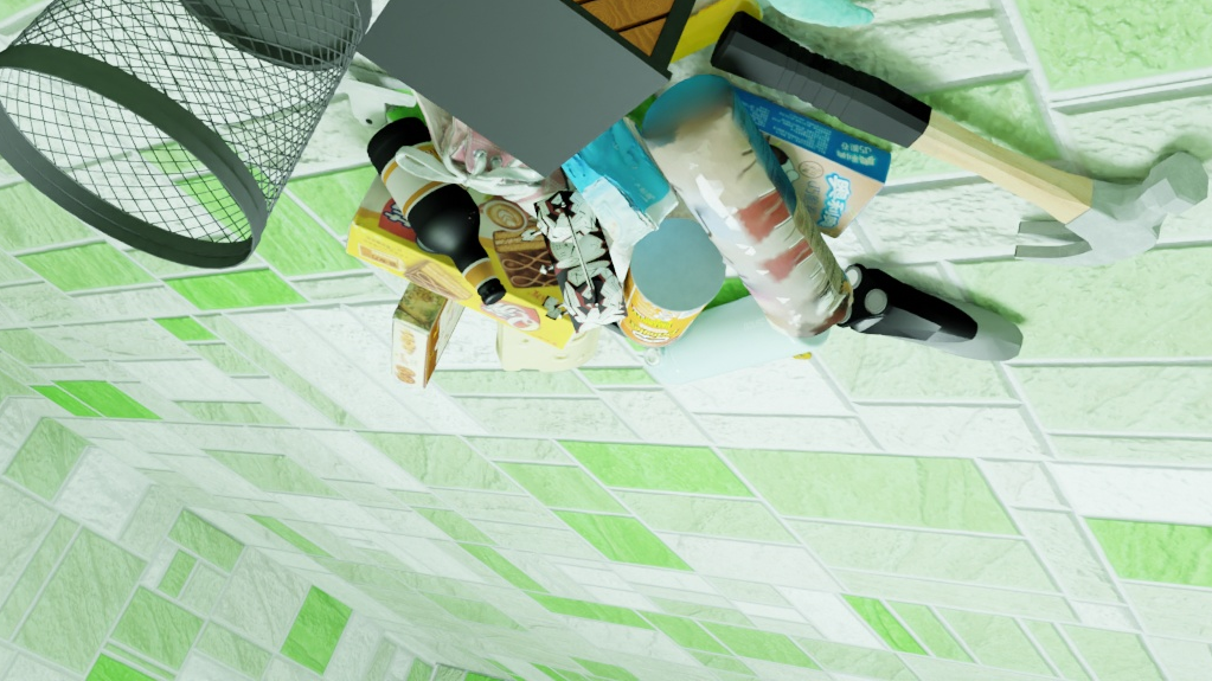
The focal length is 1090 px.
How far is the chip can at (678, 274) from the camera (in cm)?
94.5
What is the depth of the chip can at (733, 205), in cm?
80.6
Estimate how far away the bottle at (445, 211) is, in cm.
95.7
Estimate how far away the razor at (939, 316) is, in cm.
92.2
